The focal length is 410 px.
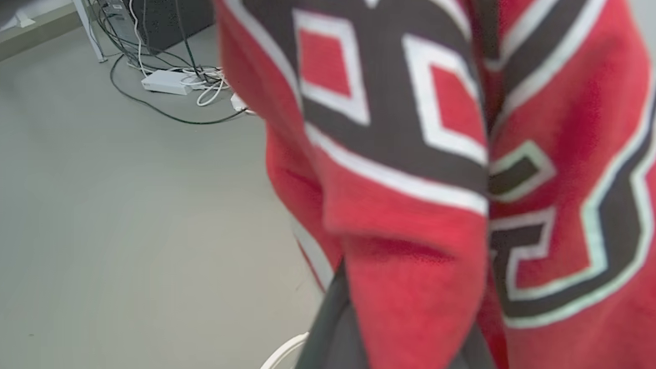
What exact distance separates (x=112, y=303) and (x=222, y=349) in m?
0.263

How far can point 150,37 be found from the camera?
1767 millimetres

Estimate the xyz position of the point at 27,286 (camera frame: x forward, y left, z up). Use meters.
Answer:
(0.897, 0.595, -0.204)

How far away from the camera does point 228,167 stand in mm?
1064

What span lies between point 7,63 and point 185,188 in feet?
5.801

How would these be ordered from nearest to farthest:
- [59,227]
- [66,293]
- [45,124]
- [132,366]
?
[132,366] < [66,293] < [59,227] < [45,124]

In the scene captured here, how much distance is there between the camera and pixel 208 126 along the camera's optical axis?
1251 millimetres

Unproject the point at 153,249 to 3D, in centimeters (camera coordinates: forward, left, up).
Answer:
(89.4, 35.1, -13.4)

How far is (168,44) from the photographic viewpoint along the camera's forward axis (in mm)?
1863

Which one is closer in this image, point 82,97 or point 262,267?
point 262,267

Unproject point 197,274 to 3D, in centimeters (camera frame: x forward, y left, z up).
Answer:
(80.8, 24.2, -16.9)

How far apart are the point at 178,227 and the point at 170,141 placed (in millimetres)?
388

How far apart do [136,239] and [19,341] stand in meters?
0.258

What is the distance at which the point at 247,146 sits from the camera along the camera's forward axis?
1.122 metres

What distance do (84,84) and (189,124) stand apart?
28.13 inches

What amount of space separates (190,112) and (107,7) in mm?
741

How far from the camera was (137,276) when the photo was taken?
84.4 centimetres

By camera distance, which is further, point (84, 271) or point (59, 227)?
point (59, 227)

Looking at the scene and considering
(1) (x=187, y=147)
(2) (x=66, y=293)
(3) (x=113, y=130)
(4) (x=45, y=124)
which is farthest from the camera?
(4) (x=45, y=124)

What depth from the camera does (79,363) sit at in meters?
0.718

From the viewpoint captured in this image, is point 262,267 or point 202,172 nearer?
point 262,267

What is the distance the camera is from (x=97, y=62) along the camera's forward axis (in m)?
1.895

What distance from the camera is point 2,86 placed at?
6.303 feet
